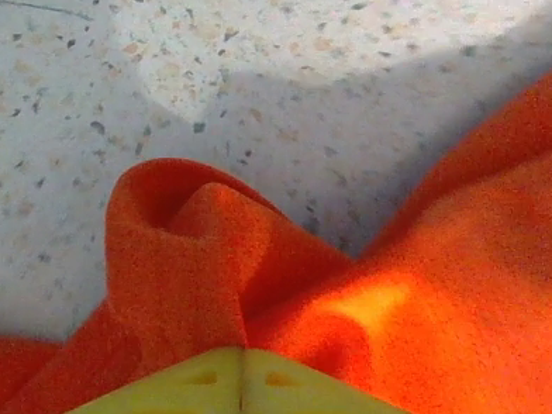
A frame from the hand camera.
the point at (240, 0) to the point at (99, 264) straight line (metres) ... 0.08
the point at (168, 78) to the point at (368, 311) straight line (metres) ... 0.07
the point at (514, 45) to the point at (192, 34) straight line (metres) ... 0.09
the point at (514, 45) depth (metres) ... 0.15
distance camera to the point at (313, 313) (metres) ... 0.12
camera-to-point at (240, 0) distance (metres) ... 0.14
